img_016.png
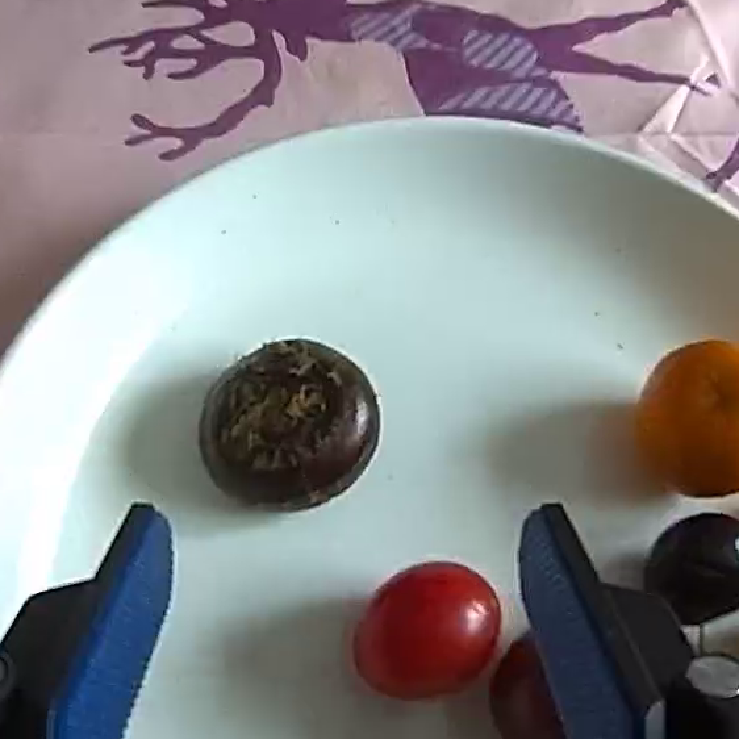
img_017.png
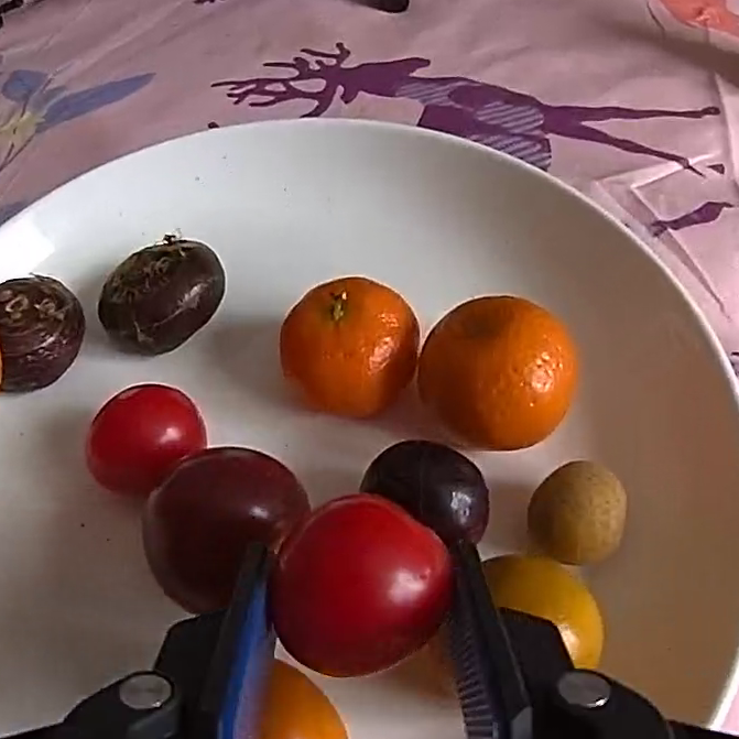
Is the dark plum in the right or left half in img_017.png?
Left
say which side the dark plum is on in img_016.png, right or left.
Right
